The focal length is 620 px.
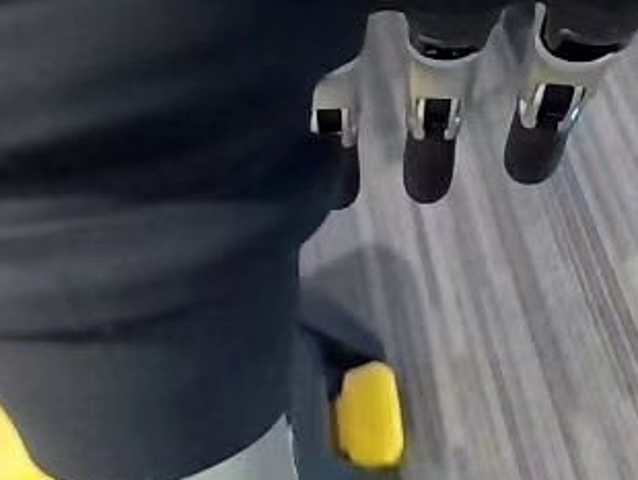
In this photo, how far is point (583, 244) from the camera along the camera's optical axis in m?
0.66

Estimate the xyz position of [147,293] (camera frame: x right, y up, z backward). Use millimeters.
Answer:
(-13, -4, -49)

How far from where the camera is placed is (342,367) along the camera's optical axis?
0.74 metres

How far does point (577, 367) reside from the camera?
0.61 meters

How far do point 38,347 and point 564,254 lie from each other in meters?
0.68

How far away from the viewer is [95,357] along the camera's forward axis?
0.05 m

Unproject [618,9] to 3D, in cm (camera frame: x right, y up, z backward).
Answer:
(3.2, 2.4, -6.8)

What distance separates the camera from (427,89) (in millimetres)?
137

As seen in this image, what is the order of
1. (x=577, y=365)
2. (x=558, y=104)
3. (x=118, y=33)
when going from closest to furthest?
(x=118, y=33)
(x=558, y=104)
(x=577, y=365)

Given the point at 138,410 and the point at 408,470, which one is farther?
the point at 408,470

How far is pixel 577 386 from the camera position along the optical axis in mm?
602

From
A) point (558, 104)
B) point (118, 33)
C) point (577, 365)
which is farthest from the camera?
point (577, 365)

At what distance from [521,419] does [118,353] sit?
2.100 feet

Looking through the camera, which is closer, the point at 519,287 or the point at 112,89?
the point at 112,89

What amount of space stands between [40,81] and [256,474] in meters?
0.04

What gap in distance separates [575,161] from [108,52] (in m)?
0.73

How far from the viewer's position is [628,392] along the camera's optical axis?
1.872 feet

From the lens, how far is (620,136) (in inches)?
27.00

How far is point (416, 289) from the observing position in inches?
30.48

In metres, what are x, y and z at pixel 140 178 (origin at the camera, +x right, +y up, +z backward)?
(-0.013, 0.004, -0.047)

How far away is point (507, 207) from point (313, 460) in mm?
373
